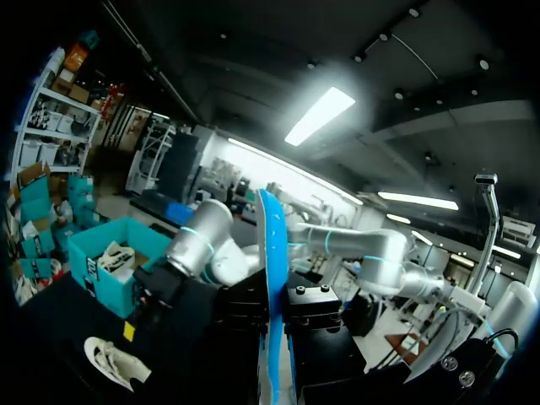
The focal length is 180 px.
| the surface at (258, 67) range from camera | 2.27 meters |
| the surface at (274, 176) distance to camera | 4.84 meters |
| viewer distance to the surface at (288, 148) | 4.74 meters |
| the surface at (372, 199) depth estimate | 4.78 meters |
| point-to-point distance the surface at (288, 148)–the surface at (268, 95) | 1.92 meters |
